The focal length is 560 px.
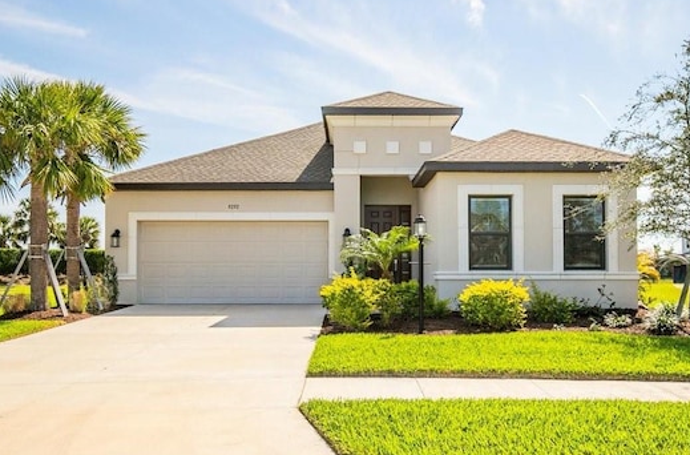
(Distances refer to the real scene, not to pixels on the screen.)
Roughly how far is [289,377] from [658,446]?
4.05 m

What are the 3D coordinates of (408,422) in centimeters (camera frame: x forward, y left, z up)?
(483, -56, -170)

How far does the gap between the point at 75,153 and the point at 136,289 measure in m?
3.98

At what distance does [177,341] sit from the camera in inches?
376

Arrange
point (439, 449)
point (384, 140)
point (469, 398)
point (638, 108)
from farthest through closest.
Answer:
point (384, 140), point (638, 108), point (469, 398), point (439, 449)

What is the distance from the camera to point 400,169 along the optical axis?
48.8ft

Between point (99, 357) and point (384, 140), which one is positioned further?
point (384, 140)

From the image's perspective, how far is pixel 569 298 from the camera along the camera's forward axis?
1177 centimetres

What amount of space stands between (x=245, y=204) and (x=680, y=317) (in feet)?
35.1

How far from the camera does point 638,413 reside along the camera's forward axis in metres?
5.00

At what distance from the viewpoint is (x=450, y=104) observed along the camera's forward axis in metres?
14.8

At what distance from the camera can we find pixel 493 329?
10.0 m

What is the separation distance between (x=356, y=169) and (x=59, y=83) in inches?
290

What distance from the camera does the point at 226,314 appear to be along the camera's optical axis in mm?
13054

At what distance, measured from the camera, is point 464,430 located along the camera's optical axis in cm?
458

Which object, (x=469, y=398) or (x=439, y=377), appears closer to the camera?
(x=469, y=398)

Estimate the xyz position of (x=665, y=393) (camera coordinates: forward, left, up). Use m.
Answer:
(5.92, -3.49, -1.80)

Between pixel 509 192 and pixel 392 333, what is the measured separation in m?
4.25

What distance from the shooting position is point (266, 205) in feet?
51.1

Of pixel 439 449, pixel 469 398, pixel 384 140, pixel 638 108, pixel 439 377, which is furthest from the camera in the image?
pixel 384 140

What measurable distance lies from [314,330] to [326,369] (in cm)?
360

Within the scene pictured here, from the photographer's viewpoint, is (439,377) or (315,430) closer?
(315,430)

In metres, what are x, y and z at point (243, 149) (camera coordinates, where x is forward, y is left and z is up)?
(17.95, 3.16, 2.43)
